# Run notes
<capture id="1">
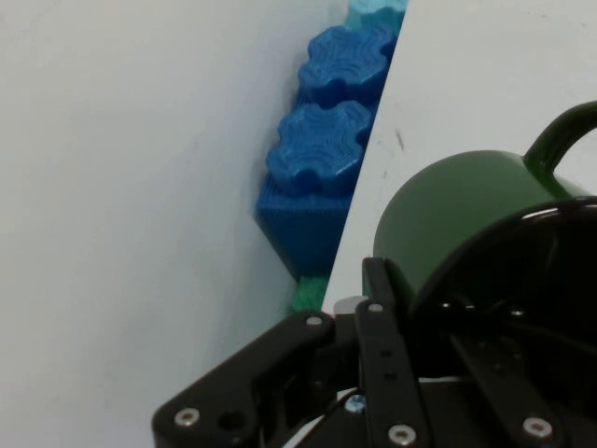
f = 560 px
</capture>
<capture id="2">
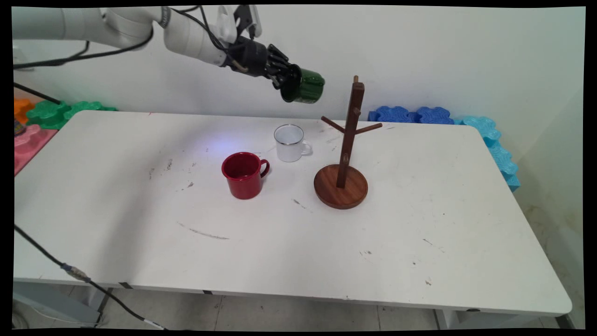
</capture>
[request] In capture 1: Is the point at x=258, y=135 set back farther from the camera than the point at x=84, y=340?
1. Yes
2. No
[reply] 1
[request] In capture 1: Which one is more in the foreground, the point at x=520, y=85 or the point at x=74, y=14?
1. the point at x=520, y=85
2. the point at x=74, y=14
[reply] 2
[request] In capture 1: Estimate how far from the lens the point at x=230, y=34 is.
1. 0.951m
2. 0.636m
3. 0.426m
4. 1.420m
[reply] 2
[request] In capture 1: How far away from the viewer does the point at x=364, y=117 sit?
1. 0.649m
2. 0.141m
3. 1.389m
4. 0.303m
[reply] 1
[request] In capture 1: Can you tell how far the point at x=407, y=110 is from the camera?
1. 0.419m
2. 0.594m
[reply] 2
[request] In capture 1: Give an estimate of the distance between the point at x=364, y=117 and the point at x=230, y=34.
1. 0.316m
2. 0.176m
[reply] 2
